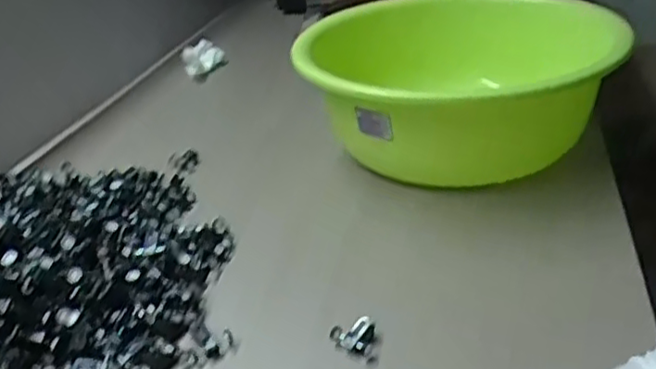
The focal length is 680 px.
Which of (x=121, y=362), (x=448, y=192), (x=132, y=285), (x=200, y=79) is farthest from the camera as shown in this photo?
(x=200, y=79)

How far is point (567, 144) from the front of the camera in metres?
0.704

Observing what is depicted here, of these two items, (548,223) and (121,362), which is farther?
(548,223)

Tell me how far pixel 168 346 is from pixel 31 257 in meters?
0.133

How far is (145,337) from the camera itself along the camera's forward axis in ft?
1.608

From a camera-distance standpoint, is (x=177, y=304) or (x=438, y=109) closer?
(x=177, y=304)

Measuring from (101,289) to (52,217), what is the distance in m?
0.083

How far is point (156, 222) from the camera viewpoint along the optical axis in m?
0.606

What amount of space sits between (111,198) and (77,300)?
0.158 meters

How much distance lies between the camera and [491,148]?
2.219ft

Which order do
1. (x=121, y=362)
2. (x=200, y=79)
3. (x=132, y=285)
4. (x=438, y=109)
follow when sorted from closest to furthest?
(x=121, y=362)
(x=132, y=285)
(x=438, y=109)
(x=200, y=79)

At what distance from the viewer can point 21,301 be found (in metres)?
0.478

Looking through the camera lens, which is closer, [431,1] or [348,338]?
[348,338]

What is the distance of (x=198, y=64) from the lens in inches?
39.56

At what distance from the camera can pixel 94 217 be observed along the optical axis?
57.6 centimetres

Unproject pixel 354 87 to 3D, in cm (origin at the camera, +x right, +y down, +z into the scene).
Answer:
(2.3, -8.6, 60.1)

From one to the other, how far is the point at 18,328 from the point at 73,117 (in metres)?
0.583

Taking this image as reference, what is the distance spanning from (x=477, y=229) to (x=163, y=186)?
0.324 m

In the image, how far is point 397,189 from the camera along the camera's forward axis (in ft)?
2.270

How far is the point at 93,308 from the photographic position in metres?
0.502

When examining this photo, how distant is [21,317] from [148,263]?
0.106 metres

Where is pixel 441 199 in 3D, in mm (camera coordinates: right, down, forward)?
(114, 15, 678)

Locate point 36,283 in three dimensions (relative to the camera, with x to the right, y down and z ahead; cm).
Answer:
(-21.1, 7.2, 49.1)
